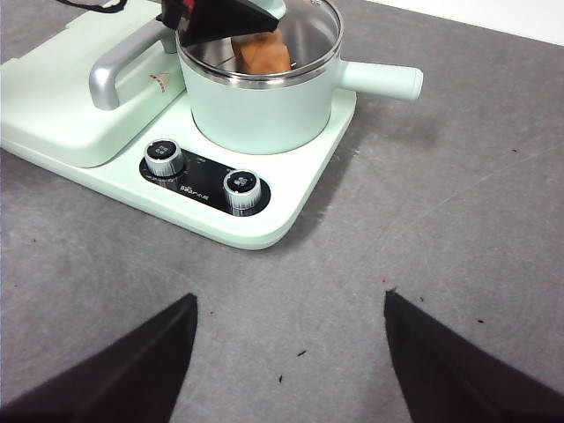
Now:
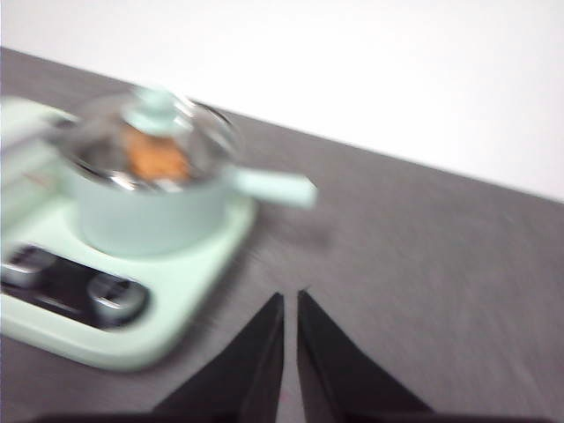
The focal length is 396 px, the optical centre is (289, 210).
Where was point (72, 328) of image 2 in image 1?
[207, 212]
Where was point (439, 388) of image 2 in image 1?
[540, 283]
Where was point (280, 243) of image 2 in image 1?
[382, 139]
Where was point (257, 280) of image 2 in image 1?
[359, 175]
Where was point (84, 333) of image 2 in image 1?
[217, 217]
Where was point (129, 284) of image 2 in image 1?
[250, 177]
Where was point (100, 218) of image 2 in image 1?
[220, 116]
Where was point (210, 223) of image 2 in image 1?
[317, 120]
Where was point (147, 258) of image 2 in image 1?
[261, 154]
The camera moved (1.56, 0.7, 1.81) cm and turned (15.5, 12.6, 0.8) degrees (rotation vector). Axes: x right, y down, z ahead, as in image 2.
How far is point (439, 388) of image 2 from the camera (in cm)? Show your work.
Match in image 1: (540, 283)
Lens distortion: small
Without the rotation = (540, 283) rotated by (-15.5, -12.6, -0.8) degrees = (448, 385)
Shift in x = 448 - 439 = 9 px, too small to triangulate
Depth ≈ 38.3 cm
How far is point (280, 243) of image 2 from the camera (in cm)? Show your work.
Match in image 1: (382, 139)
Lens distortion: small
Without the rotation = (382, 139) rotated by (-15.5, -12.6, -0.8) degrees = (292, 247)
Shift in x = 292 - 280 = 12 px
Pixels from centre = 292 - 289 = 3 px
Depth = (focal length · move right - pixels from centre · move ahead) / shift = (396 · 1.56 - 3 · 1.81) / 12 = (617.76 - 5.43) / 12 = 612.33 / 12 = 51.0 cm
